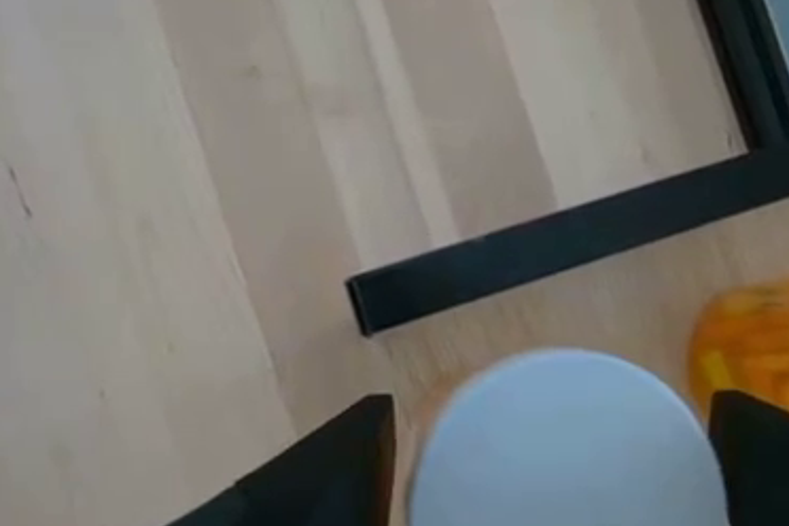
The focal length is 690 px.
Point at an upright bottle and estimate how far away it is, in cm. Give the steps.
Position in the image: (569, 507)
Edge pixels: (408, 516), (726, 516)
Apparent size = 726 - 408 = 318 px
Actual size ≈ 4.3 cm
Distance = focal length · actual size / apparent size = 690 · 4.3 / 318 = 9.3 cm
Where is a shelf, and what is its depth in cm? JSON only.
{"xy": [656, 213], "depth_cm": 13.3}
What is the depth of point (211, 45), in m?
0.294
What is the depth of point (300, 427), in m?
0.292
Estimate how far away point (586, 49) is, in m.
0.320
